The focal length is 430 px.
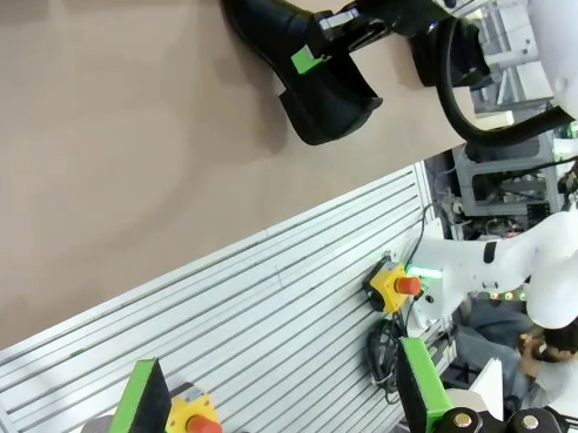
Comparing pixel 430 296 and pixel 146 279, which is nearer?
pixel 146 279

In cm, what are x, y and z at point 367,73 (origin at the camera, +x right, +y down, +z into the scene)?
(12.9, -23.7, 67.2)

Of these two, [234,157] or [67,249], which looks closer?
[67,249]

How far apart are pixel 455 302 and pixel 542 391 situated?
1.878 metres

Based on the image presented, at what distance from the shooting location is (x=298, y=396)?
737mm

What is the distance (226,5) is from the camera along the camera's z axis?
48.5cm

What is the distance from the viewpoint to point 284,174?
542mm

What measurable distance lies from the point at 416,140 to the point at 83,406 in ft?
2.305

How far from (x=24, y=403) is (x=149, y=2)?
1.655 ft

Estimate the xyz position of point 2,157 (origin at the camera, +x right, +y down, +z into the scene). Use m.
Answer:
(-0.253, -0.055, 0.319)

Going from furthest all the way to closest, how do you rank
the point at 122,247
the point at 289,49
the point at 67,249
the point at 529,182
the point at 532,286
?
the point at 529,182
the point at 532,286
the point at 289,49
the point at 122,247
the point at 67,249

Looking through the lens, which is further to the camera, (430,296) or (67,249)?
(430,296)

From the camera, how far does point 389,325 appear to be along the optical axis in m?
0.880

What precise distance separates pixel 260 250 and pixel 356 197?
262 millimetres

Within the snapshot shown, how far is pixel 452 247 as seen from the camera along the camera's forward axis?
2.960 ft

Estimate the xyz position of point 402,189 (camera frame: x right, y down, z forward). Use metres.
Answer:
(0.262, -0.064, 0.968)

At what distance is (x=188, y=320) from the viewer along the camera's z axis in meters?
0.598

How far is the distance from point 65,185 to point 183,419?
346mm

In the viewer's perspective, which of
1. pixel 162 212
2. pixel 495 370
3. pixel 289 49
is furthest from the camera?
pixel 495 370

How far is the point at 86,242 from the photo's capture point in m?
0.372

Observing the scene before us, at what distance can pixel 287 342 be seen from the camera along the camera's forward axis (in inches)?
28.45

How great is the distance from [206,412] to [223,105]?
1.325 ft

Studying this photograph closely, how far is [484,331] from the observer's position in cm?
260.0
